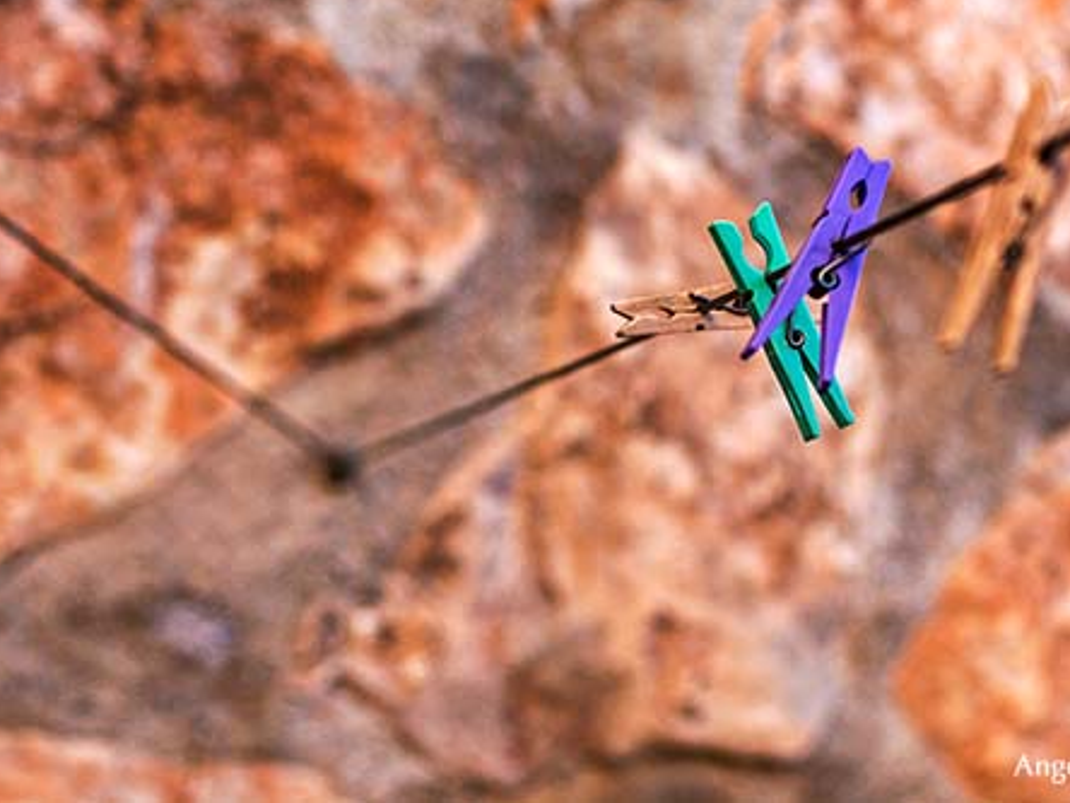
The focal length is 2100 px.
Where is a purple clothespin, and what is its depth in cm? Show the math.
Pixel: (822, 251)
Opposite edges: (750, 355), (868, 157)
Size in pixels = √((868 − 750)² + (355 − 157)²) = 230 px
True size ≈ 6.3 cm
Distance = focal length × true size / size in pixels = 2100 × 6.3 / 230 = 57.5 cm
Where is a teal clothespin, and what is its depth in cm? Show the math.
Pixel: (794, 331)
Opposite edges: (726, 220), (820, 432)
Size in pixels = √((820 − 726)² + (432 − 220)²) = 232 px
True size ≈ 6.4 cm
Distance = focal length × true size / size in pixels = 2100 × 6.4 / 232 = 57.9 cm
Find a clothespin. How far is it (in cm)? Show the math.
Pixel: (1008, 237)
Opposite edges: (994, 365), (1047, 83)
Size in pixels = √((1047 − 994)² + (365 − 83)²) = 287 px
True size ≈ 8.3 cm
Distance = focal length × true size / size in pixels = 2100 × 8.3 / 287 = 60.7 cm
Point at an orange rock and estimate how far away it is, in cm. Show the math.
Pixel: (627, 531)
Opposite edges: (516, 777), (748, 208)
Size in pixels = √((748 − 516)² + (777 − 208)²) = 614 px
True size ≈ 22.8 cm
Distance = focal length × true size / size in pixels = 2100 × 22.8 / 614 = 78.0 cm
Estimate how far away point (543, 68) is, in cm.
76.5
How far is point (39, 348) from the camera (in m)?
0.713
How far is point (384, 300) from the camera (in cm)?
75.1
